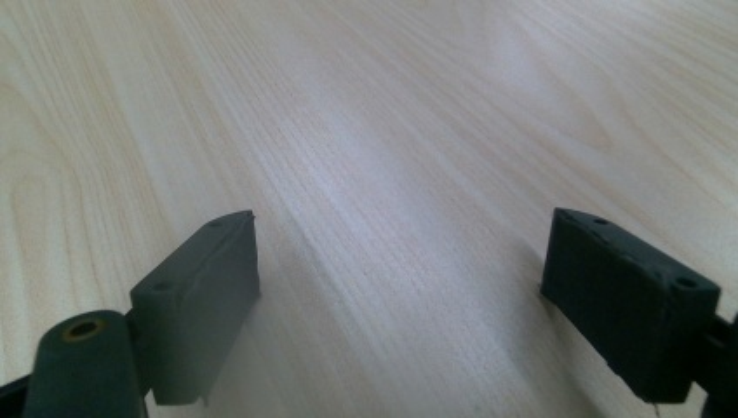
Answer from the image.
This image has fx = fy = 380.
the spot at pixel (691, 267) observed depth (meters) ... 0.10
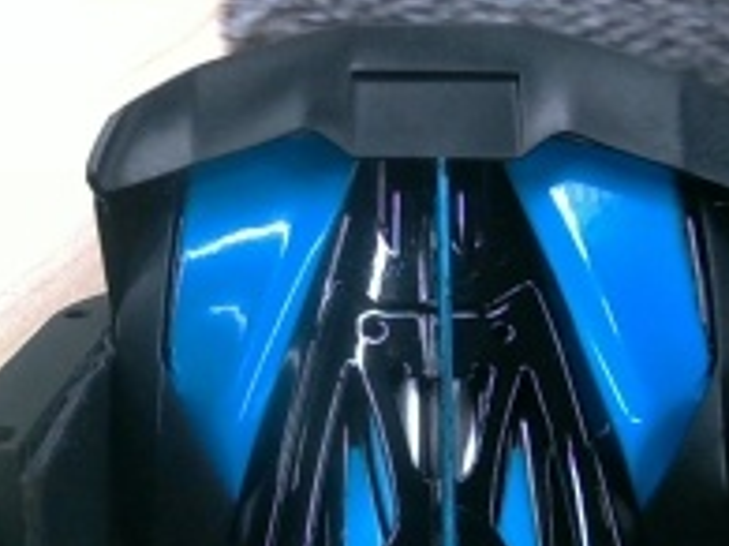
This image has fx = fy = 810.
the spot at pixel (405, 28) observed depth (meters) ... 0.08
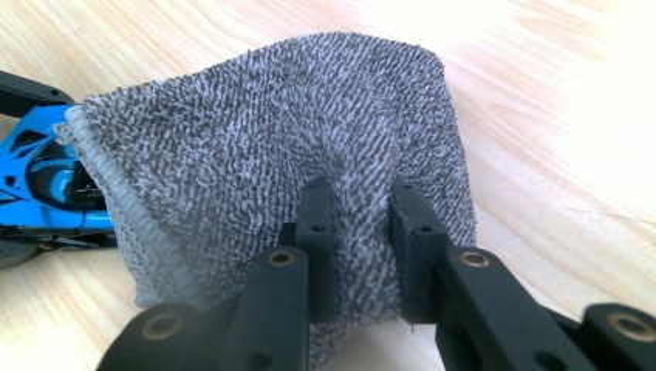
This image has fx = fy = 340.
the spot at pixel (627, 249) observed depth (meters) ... 0.14
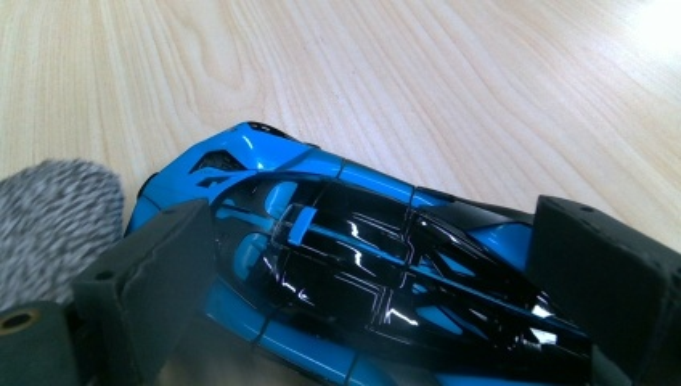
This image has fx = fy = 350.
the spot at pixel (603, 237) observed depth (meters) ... 0.06
